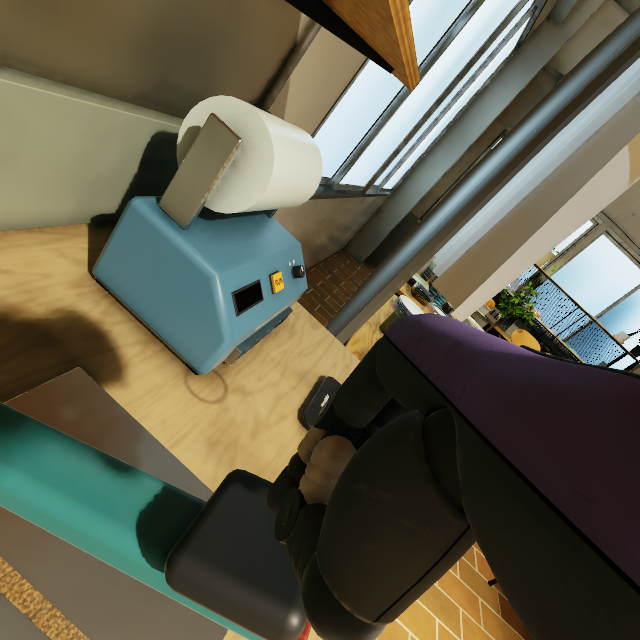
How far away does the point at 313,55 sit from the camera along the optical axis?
0.85m

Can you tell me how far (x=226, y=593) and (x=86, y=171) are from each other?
58.6 cm

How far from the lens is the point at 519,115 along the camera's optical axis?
179.75 inches

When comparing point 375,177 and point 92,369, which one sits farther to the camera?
point 375,177

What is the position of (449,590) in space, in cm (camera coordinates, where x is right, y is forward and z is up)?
(63.4, 187.7, -132.4)

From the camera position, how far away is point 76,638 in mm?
247

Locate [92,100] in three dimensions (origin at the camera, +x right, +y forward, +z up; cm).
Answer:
(-28.1, 47.4, 27.1)

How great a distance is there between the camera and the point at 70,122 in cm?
46.4

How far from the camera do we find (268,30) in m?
0.67

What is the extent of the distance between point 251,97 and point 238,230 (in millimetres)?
353

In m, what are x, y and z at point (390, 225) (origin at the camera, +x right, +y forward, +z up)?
(0.882, 4.798, 1.183)

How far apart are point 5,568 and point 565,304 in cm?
598.2

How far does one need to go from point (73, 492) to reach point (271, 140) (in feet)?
1.38

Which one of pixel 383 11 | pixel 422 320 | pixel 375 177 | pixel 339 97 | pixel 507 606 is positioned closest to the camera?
pixel 422 320

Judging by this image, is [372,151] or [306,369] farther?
[372,151]

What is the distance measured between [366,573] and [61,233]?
0.66 m

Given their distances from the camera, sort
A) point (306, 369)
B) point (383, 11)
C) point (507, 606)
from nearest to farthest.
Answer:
point (383, 11) < point (306, 369) < point (507, 606)

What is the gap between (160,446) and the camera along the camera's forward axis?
14.89 inches

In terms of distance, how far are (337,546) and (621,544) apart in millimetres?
55

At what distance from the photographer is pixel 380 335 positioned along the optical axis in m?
1.63

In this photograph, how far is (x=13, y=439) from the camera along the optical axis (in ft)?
0.65

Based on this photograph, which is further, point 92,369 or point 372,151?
point 372,151

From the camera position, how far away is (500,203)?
146.1 centimetres
